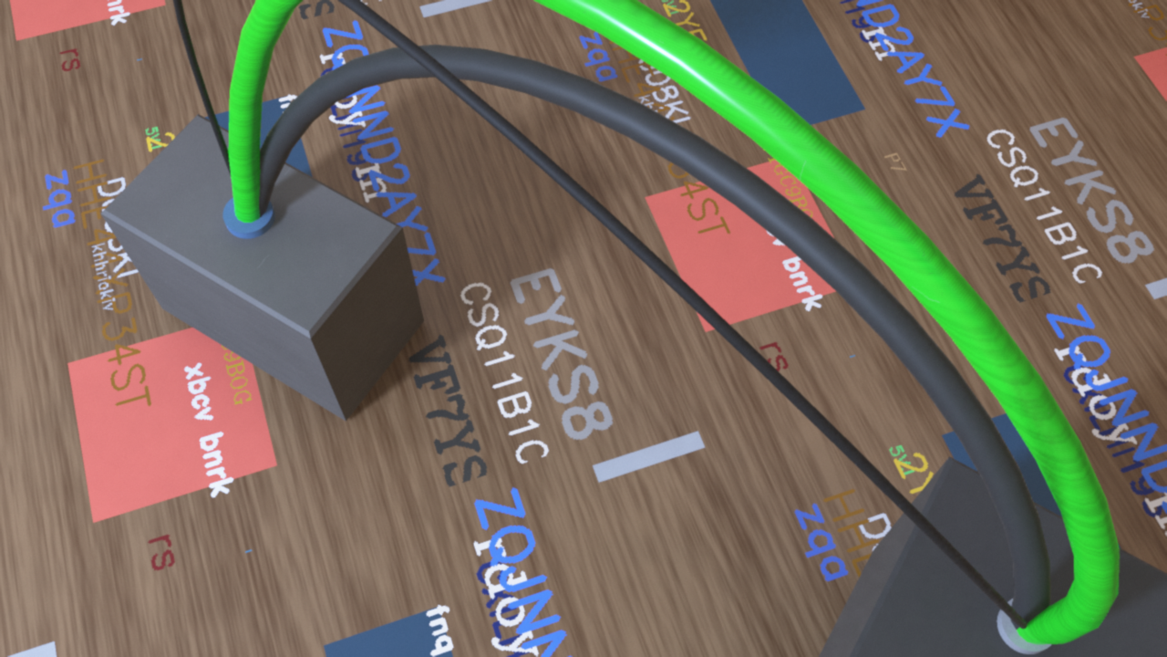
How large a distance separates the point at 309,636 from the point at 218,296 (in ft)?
0.56

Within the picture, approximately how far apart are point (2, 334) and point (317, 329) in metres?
0.22

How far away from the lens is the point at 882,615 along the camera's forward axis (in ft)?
1.40

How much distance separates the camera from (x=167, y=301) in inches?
24.04

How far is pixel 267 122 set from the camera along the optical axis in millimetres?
693

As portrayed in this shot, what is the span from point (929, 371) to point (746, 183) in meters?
0.09

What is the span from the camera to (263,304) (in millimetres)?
522

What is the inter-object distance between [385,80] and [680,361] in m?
0.24

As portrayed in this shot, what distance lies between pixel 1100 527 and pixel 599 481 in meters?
0.29

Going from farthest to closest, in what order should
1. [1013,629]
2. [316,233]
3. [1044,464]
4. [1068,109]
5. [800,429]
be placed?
[1068,109]
[800,429]
[316,233]
[1013,629]
[1044,464]

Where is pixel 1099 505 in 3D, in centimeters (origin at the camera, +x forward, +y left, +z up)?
(33.9, -15.3, -5.3)

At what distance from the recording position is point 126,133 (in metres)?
0.69

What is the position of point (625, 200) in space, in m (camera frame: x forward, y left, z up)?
(0.670, -0.025, 0.075)

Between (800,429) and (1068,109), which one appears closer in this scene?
(800,429)

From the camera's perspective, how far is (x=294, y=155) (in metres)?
0.68

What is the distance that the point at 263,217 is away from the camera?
53.8 cm

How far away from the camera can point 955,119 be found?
0.70m

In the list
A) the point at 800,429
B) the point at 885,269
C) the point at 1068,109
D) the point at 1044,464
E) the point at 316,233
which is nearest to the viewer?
the point at 1044,464

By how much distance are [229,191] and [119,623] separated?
8.47 inches

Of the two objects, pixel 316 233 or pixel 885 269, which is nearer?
pixel 316 233

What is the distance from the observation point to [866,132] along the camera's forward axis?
0.70 m

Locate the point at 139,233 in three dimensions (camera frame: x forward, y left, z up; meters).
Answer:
(0.540, 0.209, 0.045)
